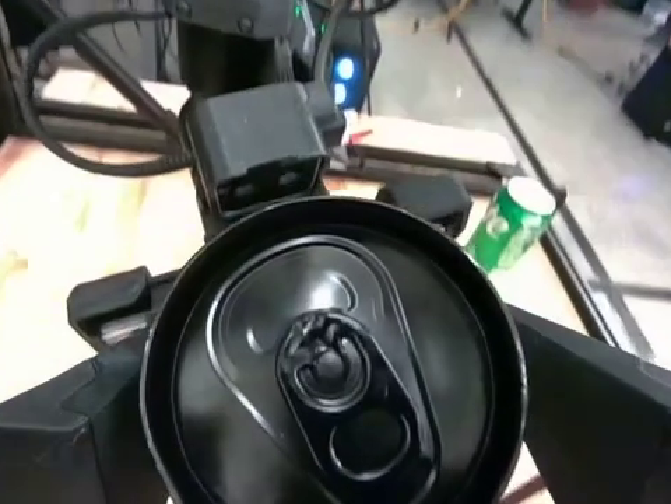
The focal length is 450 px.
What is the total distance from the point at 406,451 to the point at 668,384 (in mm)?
40

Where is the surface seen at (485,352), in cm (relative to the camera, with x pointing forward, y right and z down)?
(8.5, 2.8, 1.8)

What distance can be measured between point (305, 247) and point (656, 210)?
2.901 meters

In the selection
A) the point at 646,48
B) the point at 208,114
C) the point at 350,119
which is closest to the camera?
the point at 208,114

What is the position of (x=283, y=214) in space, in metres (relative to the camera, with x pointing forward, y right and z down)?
(0.086, -0.010, -0.007)

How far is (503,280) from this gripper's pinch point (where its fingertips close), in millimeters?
516

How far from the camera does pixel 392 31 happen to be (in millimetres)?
3420

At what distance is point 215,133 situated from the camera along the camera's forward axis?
15.8 centimetres

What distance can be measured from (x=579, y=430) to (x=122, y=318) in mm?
159

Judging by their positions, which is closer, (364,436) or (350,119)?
(364,436)

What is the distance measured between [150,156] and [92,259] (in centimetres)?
19.4

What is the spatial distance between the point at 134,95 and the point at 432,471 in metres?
0.588

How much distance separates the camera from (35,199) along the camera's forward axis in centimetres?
50.3

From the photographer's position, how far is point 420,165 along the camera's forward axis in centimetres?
70.6

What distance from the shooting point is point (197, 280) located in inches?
3.29

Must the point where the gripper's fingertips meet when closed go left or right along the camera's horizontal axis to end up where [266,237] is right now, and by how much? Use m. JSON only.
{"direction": "left", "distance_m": 0.019}

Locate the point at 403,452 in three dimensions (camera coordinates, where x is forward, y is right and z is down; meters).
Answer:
(0.074, 0.011, 0.032)

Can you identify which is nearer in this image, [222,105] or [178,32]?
[222,105]

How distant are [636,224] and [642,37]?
3.283m

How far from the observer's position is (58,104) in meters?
0.615

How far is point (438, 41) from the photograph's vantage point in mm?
3493

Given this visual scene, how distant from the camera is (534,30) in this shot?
4.207m

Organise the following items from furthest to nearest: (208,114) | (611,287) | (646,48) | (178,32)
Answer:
1. (646,48)
2. (611,287)
3. (178,32)
4. (208,114)

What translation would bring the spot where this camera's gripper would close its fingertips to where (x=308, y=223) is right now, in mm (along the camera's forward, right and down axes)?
(-21, -11, -23)

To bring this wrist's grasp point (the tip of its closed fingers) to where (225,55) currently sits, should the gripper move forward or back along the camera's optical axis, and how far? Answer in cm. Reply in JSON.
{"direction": "forward", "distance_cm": 8.4}

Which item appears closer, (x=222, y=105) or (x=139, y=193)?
(x=222, y=105)

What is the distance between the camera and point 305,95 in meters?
0.169
